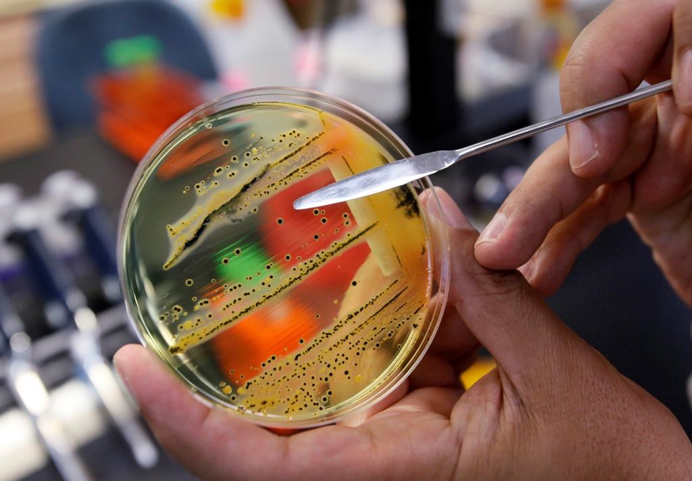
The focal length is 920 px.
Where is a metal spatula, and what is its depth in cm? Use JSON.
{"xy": [451, 158], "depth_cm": 22.9}
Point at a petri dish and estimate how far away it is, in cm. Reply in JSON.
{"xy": [279, 259], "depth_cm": 24.7}
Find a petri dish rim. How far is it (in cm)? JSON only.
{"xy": [372, 131], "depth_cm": 24.8}
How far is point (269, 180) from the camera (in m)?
0.246
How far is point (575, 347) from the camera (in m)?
0.225
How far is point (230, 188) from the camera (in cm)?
24.6
